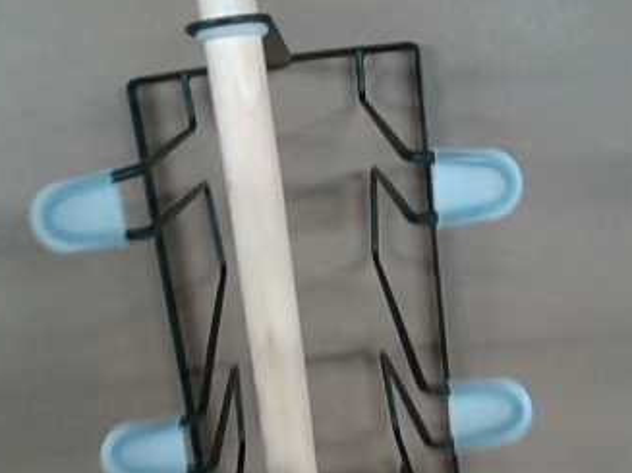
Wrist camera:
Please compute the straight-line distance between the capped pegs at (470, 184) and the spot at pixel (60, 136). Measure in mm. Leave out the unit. 218
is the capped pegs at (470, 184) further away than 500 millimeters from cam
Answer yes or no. no
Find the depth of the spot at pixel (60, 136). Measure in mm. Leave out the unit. 350
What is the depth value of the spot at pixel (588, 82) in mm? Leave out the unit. 344
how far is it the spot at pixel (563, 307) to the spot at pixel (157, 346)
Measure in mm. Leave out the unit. 200
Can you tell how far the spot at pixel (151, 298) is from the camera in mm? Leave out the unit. 363
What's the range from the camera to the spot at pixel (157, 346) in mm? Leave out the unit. 367
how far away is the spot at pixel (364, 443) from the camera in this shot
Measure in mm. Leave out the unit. 375
